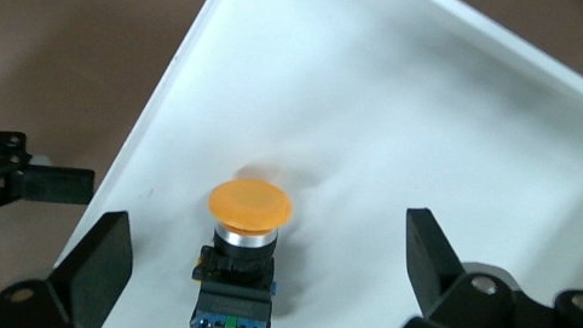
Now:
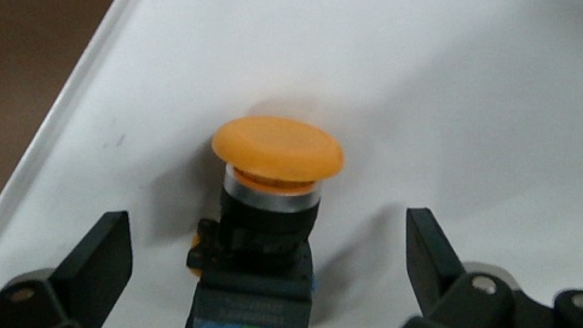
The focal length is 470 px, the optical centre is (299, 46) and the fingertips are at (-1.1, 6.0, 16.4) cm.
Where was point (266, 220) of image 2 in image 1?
[240, 252]
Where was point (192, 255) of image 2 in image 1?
[196, 271]
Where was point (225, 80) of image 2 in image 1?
[218, 154]
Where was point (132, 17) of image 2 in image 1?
[157, 114]
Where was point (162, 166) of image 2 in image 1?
[177, 210]
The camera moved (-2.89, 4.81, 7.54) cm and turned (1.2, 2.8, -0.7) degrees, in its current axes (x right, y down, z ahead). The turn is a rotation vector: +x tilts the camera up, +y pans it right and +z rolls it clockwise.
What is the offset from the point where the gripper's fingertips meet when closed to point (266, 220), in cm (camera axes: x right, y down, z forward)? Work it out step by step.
Match in image 1: (240, 252)
Lens distortion: small
Without the rotation = (240, 252) rotated by (-1.2, -2.8, 0.7) degrees = (213, 265)
Shift in x = 213 - 266 = -53 px
Pixels from centre = 213 - 299 = -86 px
Depth = (focal length * move right - pixels from centre * move ahead) / shift = (470 * (-2.89) - (-86) * 7.54) / (-53) = (-1358.3 - (-648.44)) / (-53) = -709.86 / (-53) = 13.4 cm
Right of the camera = (x - centre x) * depth / focal length = (266 - 299) * 13.4 / 470 = -0.9 cm
Down from the camera = (y - centre y) * depth / focal length = (220 - 46) * 13.4 / 470 = 5.0 cm
Offset = (right, down, depth) - fingertips = (-0.9, 5.0, 13.4) - (-1.1, 6.0, 16.4) = (0.2, -1.0, -3.0) cm
Between the fingers? maybe
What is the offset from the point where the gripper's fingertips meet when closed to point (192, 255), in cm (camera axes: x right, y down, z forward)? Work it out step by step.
Match in image 1: (196, 271)
Lens distortion: small
Without the rotation = (196, 271) rotated by (-1.2, -2.8, 0.7) degrees = (168, 285)
Shift in y = 285 - 255 = 30 px
Pixels from centre = 285 - 46 = 239 px
Depth = (focal length * move down - pixels from centre * move ahead) / shift = (470 * 4.81 - 239 * 7.54) / 30 = (2260.7 - 1802.06) / 30 = 458.64 / 30 = 15.3 cm
Right of the camera = (x - centre x) * depth / focal length = (192 - 299) * 15.3 / 470 = -3.5 cm
Down from the camera = (y - centre y) * depth / focal length = (255 - 46) * 15.3 / 470 = 6.8 cm
Offset = (right, down, depth) - fingertips = (-3.5, 6.8, 15.3) - (-1.1, 6.0, 16.4) = (-2.4, 0.8, -1.1) cm
Between the fingers? maybe
